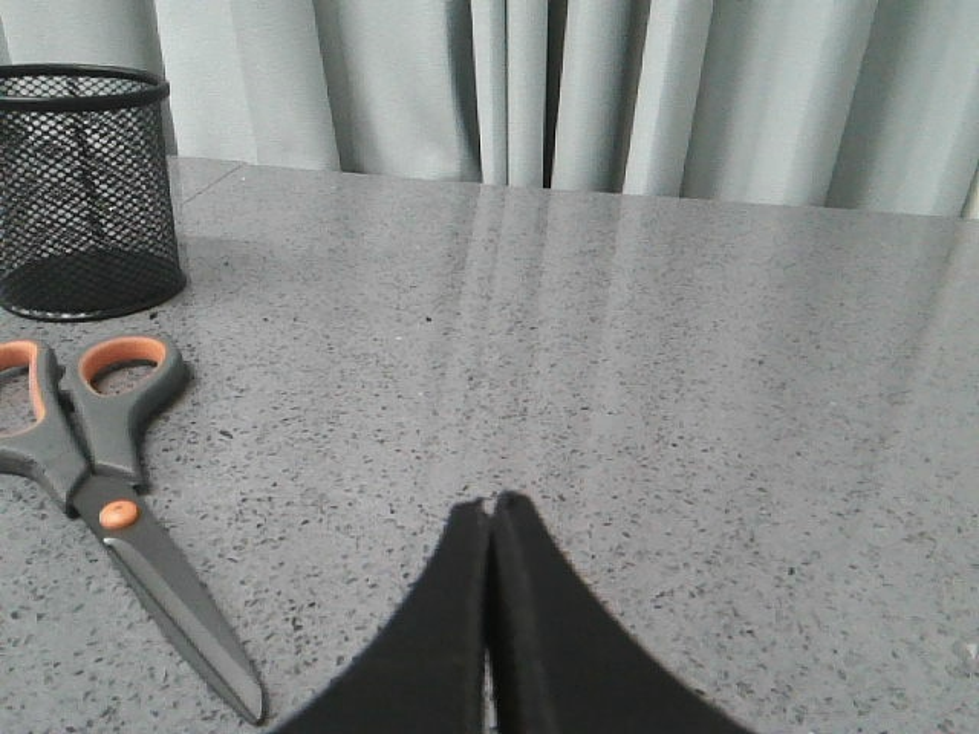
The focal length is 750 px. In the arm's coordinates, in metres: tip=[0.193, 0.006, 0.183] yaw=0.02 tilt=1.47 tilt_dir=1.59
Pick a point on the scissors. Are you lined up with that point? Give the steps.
Scissors: pixel (117, 511)
Spot straight below the gripper: below the image
Error right in the image ≈ -0.107 m
Error up in the image ≈ 0.084 m
Image right, in the arm's axes = (cos(yaw), sin(yaw)) = (cos(0.02), sin(0.02)) = (1.000, 0.020)
Image up, in the arm's axes = (-sin(yaw), cos(yaw)) = (-0.020, 1.000)
Move = error right × image right + error up × image up = -0.107 × (1.000, 0.020) + 0.084 × (-0.020, 1.000) = (-0.109, 0.082) m
Target = tip + move = (0.193, 0.006) + (-0.109, 0.082) = (0.084, 0.088) m
Length of the move = √((-0.109)² + 0.082²) = 0.136 m
Lined up (within 0.02 m)? 0.136 ≥ 0.02, so no
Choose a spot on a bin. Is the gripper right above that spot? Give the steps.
Bin: pixel (84, 191)
Spot straight below the gripper: below the image
Error right in the image ≈ -0.171 m
Error up in the image ≈ 0.227 m
Image right, in the arm's axes = (cos(yaw), sin(yaw)) = (cos(0.02), sin(0.02)) = (1.000, 0.020)
Image up, in the arm's axes = (-sin(yaw), cos(yaw)) = (-0.020, 1.000)
Move = error right × image right + error up × image up = -0.171 × (1.000, 0.020) + 0.227 × (-0.020, 1.000) = (-0.176, 0.224) m
Target = tip + move = (0.193, 0.006) + (-0.176, 0.224) = (0.017, 0.230) m
Length of the move = √((-0.176)² + 0.224²) = 0.285 m
Lined up (within 0.02 m)? 0.285 ≥ 0.02, so no
